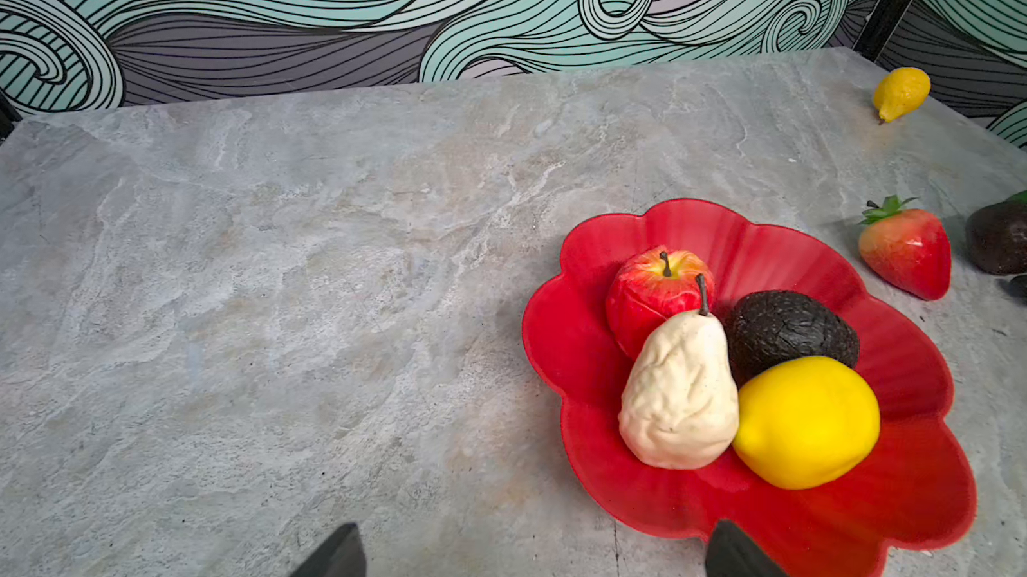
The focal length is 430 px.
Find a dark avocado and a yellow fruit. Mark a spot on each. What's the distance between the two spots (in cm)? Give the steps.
Dark avocado: pixel (1009, 229), depth: about 36.2 cm
Yellow fruit: pixel (808, 431), depth: about 22.4 cm
Difference in the image plane: about 28.1 cm
Depth difference = 36.2 - 22.4 = 13.8 cm
Total distance = sqrt(difference in the image plane^2 + depth difference^2) = sqrt(28.1^2 + 13.8^2) = 31.3 cm
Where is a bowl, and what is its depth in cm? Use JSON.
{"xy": [902, 500], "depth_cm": 22.3}
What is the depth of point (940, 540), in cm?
19.8
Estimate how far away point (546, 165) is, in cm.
45.9
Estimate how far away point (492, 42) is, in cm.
58.1
